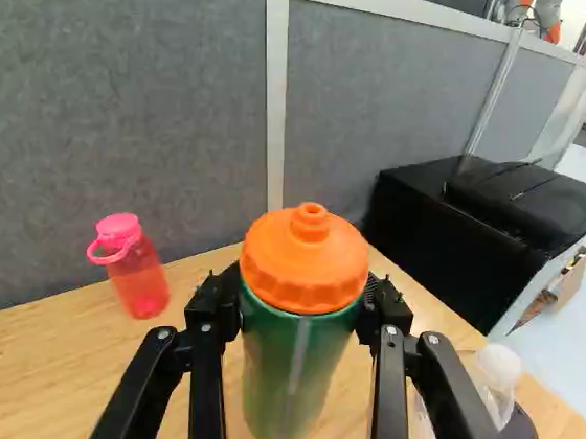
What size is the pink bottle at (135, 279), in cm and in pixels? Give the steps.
True size ≈ 17.2 cm
Edge pixels: (102, 218), (154, 315)
Apparent size = sqrt((154 - 102)^2 + (315 - 218)^2) = 110 px
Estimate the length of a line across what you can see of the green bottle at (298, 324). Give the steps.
True size ≈ 5.9 cm
Edge pixels: (243, 324), (354, 324)
Apparent size = 354 - 243 = 111 px
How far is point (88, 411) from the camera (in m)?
0.297
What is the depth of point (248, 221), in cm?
60.7
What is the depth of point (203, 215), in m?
0.538
